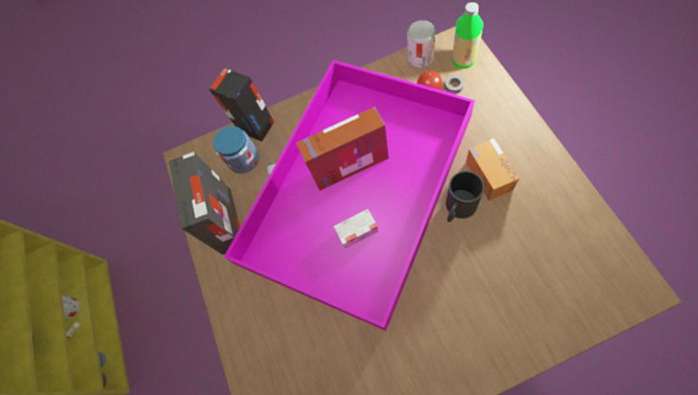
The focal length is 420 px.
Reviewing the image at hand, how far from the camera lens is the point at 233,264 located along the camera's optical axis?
3.478 ft

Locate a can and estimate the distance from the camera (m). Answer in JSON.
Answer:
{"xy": [420, 43], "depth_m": 1.123}

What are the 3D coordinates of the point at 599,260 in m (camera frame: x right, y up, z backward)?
(0.565, -0.142, -0.939)

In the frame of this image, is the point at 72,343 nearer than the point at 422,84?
No

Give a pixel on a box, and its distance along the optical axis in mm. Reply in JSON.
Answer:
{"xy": [204, 203], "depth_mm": 900}

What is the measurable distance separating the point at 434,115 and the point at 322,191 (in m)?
0.367

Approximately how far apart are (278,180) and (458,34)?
1.966ft

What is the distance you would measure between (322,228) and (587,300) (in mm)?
624

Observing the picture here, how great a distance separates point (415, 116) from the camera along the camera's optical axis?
1150 millimetres

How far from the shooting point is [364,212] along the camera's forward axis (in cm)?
102.0

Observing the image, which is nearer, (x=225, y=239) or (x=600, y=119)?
(x=225, y=239)

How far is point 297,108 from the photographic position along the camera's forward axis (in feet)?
3.993

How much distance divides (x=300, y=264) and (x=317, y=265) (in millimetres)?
43

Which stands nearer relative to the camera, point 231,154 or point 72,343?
point 231,154

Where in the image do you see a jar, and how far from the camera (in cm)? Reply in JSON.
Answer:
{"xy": [235, 150], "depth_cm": 106.0}

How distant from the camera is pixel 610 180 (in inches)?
64.20

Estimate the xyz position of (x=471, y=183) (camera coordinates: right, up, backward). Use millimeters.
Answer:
(289, 34, -995)

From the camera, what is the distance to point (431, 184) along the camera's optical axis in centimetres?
106.6

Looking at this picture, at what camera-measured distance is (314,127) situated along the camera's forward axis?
1.181 meters

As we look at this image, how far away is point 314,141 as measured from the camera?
973 millimetres
